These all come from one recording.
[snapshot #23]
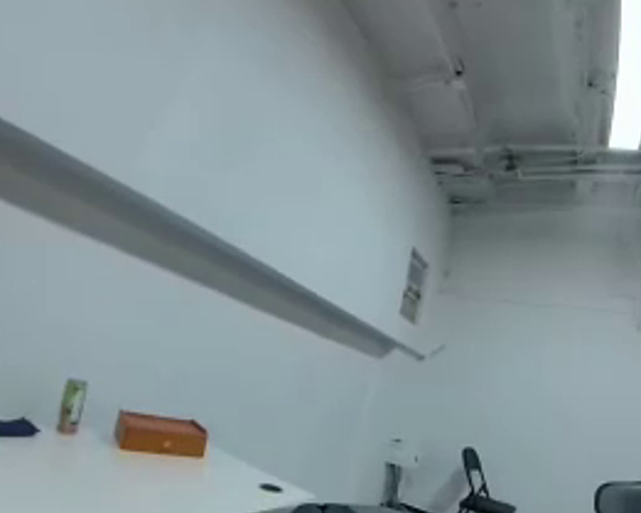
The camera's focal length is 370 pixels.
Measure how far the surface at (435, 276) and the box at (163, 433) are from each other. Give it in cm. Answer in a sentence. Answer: Going straight from the surface at (435, 276) to the box at (163, 433) covers 283 cm.
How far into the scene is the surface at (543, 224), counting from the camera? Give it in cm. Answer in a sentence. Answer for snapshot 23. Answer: The camera is separated from the surface at (543, 224) by 315 cm.
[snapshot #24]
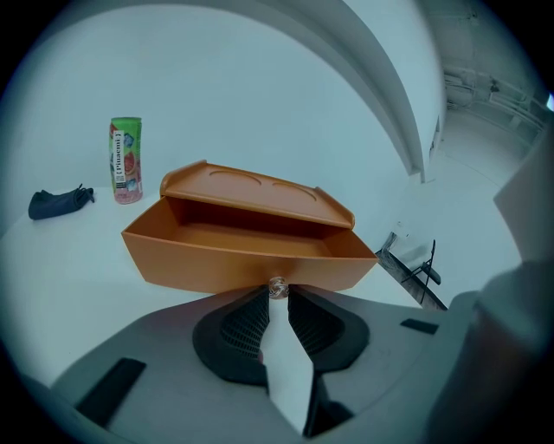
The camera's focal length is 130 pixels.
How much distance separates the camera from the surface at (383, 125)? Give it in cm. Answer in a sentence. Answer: The surface at (383, 125) has a depth from the camera of 58 cm.
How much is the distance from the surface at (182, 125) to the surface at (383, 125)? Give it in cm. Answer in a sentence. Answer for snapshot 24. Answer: The estimated distance from the surface at (383, 125) to the surface at (182, 125) is 105 cm.
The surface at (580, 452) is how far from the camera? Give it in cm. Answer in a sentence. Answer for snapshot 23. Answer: Measured from the camera, the surface at (580, 452) is 224 cm away.
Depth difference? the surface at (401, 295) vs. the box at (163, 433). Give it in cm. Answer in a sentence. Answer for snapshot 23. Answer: With the box at (163, 433) set to zero depth, the surface at (401, 295) sits at 178 cm.
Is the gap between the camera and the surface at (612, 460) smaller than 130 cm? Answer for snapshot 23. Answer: no
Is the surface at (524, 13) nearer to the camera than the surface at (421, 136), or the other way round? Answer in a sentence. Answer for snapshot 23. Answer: Measured from the camera, the closer of the surface at (421, 136) and the surface at (524, 13) is the surface at (524, 13).
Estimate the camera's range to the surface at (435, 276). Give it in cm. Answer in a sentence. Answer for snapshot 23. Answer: From where the picture was taken, the surface at (435, 276) is about 328 cm away.
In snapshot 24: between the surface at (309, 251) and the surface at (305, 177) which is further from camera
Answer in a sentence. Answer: Measured from the camera, the farther of the surface at (309, 251) and the surface at (305, 177) is the surface at (305, 177).
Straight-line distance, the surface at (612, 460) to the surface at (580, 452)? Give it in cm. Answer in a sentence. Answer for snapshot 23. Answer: The surface at (612, 460) and the surface at (580, 452) sit about 26 cm from each other.
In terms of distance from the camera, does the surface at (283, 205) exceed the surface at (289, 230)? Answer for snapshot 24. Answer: no
